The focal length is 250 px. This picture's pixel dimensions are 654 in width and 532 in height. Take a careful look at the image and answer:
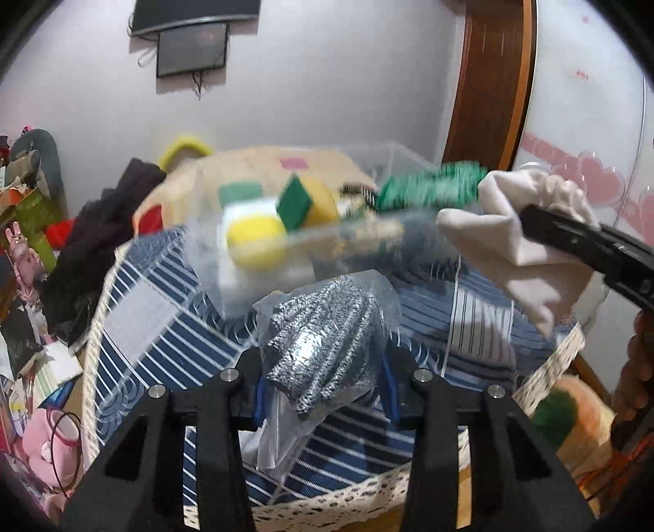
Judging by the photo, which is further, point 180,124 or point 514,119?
point 180,124

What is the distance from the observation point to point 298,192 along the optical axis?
7.35 inches

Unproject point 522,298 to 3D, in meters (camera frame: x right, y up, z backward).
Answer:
(0.110, -0.019, -0.110)

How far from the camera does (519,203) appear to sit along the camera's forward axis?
0.11 m

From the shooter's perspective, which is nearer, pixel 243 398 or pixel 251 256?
pixel 243 398

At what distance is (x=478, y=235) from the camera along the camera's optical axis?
11.2 centimetres

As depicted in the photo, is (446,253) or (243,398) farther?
(446,253)

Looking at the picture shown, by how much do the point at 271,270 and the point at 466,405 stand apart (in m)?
0.14

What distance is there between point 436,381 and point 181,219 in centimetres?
55.6

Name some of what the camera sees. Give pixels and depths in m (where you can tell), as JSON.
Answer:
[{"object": "blue striped patchwork cloth", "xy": [171, 327], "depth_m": 0.180}, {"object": "clear plastic bin", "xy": [286, 229]}, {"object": "clear plastic bag", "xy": [319, 335]}]

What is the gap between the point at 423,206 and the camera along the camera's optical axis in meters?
0.20

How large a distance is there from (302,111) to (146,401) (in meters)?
1.68

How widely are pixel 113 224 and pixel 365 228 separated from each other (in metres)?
0.71

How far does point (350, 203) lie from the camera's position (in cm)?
23.1

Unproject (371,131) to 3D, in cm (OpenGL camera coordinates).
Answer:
(33.2, 99.5, -169.2)

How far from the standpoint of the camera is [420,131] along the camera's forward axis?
1.86 metres

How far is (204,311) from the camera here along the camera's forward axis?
0.20 metres

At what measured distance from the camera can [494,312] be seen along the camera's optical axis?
20.9cm
